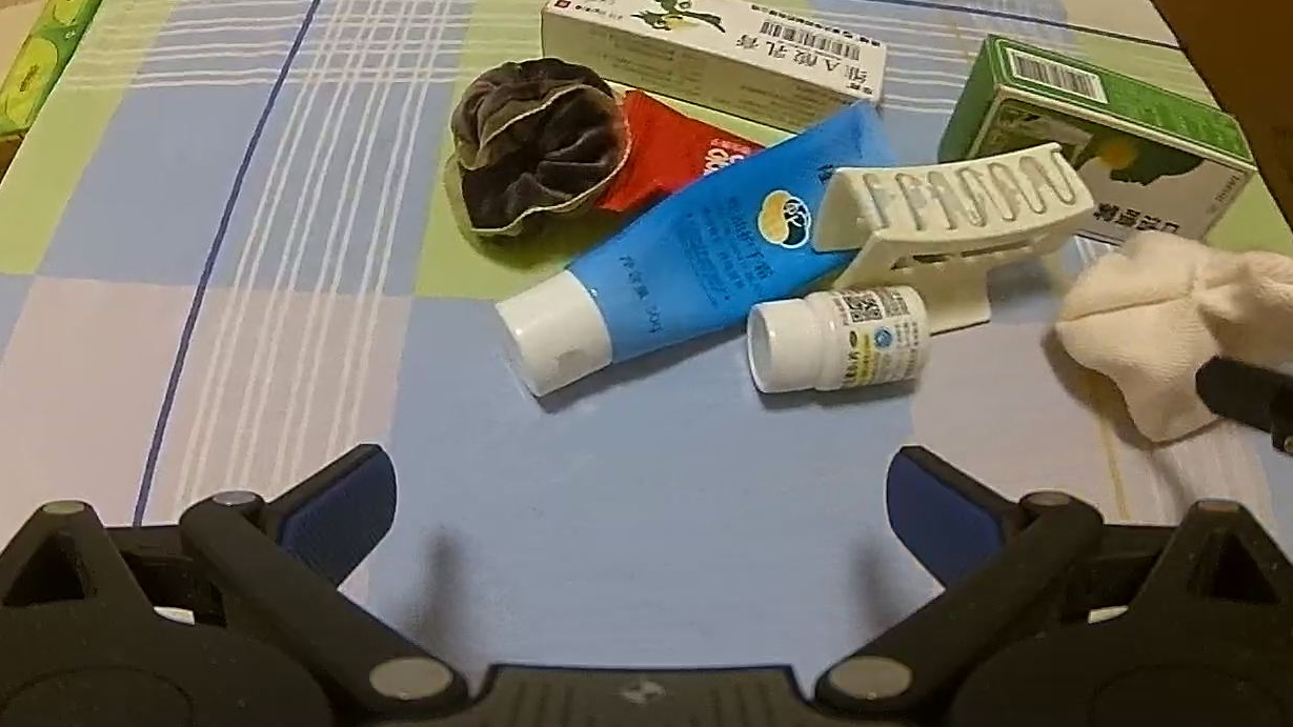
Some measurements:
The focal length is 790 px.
How wide is the small white bottle at (x=824, y=341), so I know how far to open the claw?
Answer:
2.6 centimetres
closer one? the red packet at (x=672, y=146) / the small white bottle at (x=824, y=341)
Answer:
The small white bottle
Planning a pinch grasp on the white cap at (x=561, y=341): how wide is it?
Answer:
2.4 centimetres
I'm curious how long the small white bottle at (x=824, y=341) is.
Answer:
5.0 centimetres
Give me the range from the camera to the green carton at (x=1164, y=161).
Answer:
22.7 centimetres
what is distance of the white cap at (x=561, y=341) to the camera
Answer:
19.6 centimetres
